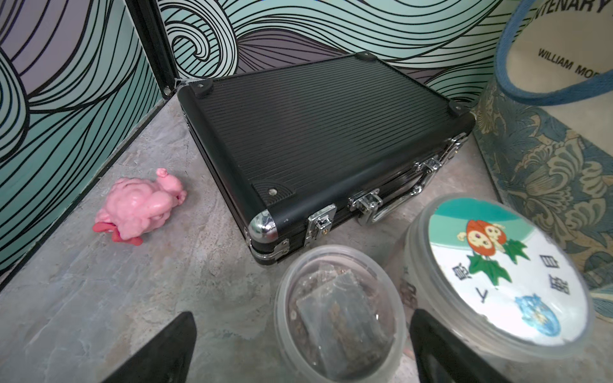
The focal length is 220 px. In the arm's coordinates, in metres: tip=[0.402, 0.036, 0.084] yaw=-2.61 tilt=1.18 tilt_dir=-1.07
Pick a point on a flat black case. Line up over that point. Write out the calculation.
Flat black case: pixel (315, 143)
Going straight down, the gripper lands at: (300, 324)
Error right in the image ~ 0.012 m
Error up in the image ~ 0.133 m
Image right, in the arm's axes = (cos(yaw), sin(yaw)) = (cos(-2.61), sin(-2.61)) = (-0.862, -0.507)
Image up, in the arm's axes = (-sin(yaw), cos(yaw)) = (0.507, -0.862)
Move = error right * image right + error up * image up = 0.012 * (-0.862, -0.507) + 0.133 * (0.507, -0.862) = (0.057, -0.121) m
Goal = tip + move = (0.402, 0.036) + (0.057, -0.121) = (0.459, -0.085) m
Length of the move = sqrt(0.057**2 + (-0.121)**2) = 0.134 m
Lined up to begin with (within 0.02 m)? 0.134 >= 0.02, so no
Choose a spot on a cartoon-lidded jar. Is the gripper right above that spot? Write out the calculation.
Cartoon-lidded jar: pixel (497, 275)
Going straight down, the gripper lands at: (300, 324)
Error right in the image ~ 0.094 m
Error up in the image ~ 0.016 m
Image right, in the arm's axes = (cos(yaw), sin(yaw)) = (cos(-2.61), sin(-2.61)) = (-0.862, -0.507)
Image up, in the arm's axes = (-sin(yaw), cos(yaw)) = (0.507, -0.862)
Move = error right * image right + error up * image up = 0.094 * (-0.862, -0.507) + 0.016 * (0.507, -0.862) = (-0.073, -0.061) m
Goal = tip + move = (0.402, 0.036) + (-0.073, -0.061) = (0.329, -0.025) m
Length of the move = sqrt((-0.073)**2 + (-0.061)**2) = 0.095 m
Lined up (within 0.02 m)? 0.095 >= 0.02, so no
